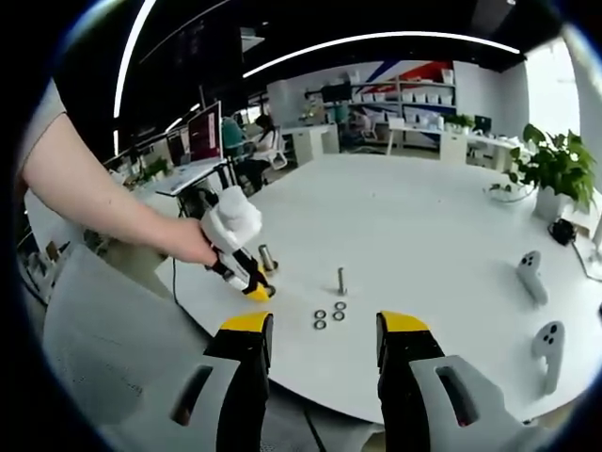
How far does the spot at [439, 315] lie from the point of view of this shot? Roughly is fine. Say it as you would aloud. twenty-five centimetres
Distance from camera to the spot at [328, 287]: does it exceed 23 centimetres? Answer yes or no. yes
Compute the depth of the spot at [348, 140] in camera coordinates. Roughly is fine. Say it as you would aloud. four hundred twenty-six centimetres
